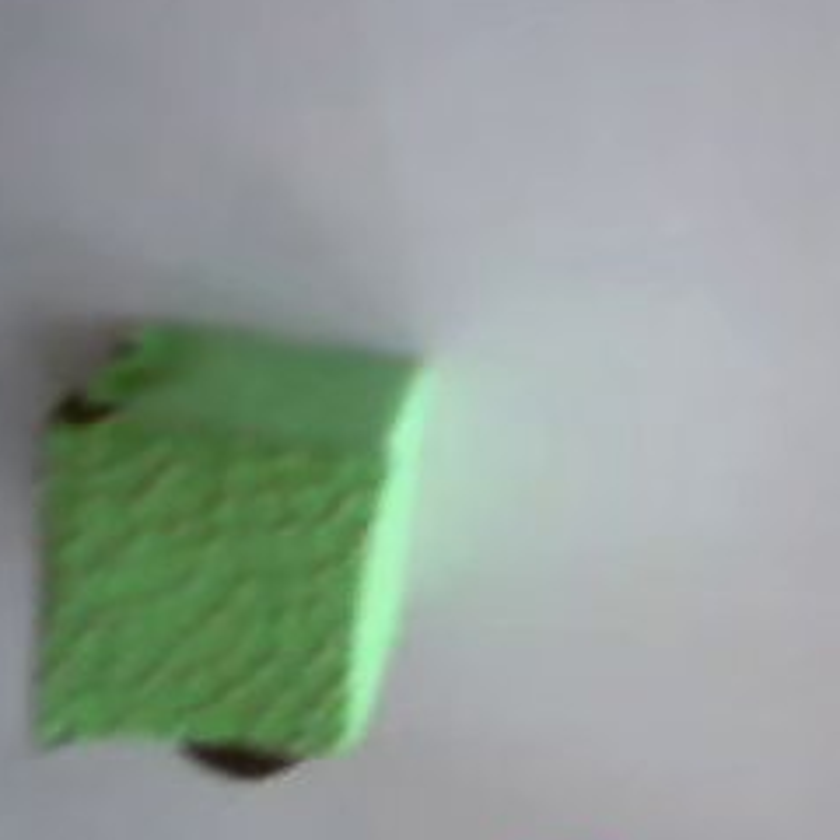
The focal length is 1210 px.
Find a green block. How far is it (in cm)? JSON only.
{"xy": [225, 474], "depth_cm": 10.7}
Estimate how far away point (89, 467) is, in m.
0.107
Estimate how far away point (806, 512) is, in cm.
13.6
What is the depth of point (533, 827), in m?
0.152
